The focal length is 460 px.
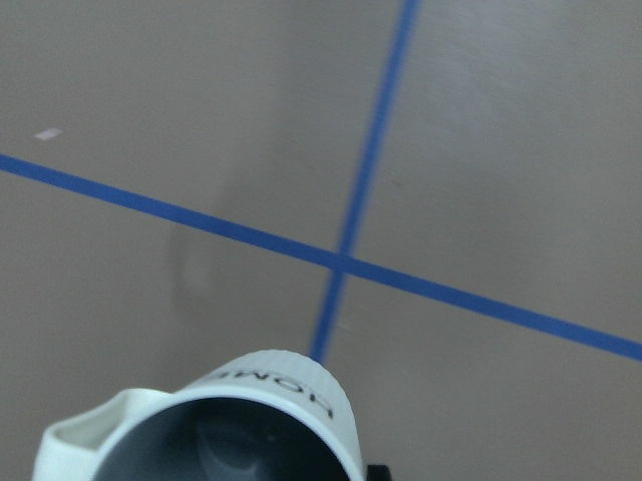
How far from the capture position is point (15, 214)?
0.30 meters

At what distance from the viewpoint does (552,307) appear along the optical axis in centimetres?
28.2

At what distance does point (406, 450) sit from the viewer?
283mm

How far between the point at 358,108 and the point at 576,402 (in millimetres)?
223

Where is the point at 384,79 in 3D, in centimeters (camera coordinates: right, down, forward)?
(3.9, -10.0, 29.2)

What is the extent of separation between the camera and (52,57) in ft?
1.00

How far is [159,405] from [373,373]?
0.556ft

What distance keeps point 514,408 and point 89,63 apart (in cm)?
34.7

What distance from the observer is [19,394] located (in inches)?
11.72

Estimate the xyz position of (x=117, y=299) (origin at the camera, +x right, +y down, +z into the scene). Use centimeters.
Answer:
(-13.1, 3.8, 29.6)

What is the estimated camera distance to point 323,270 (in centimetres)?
29.0

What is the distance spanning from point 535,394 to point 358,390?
0.350 ft

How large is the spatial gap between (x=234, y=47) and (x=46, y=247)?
177mm

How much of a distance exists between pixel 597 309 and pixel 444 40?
0.19 m

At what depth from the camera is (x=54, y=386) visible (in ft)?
0.97

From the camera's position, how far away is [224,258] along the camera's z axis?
0.29 metres

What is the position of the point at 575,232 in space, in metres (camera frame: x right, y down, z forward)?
(0.154, -0.004, 0.283)

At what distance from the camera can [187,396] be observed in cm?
14.4
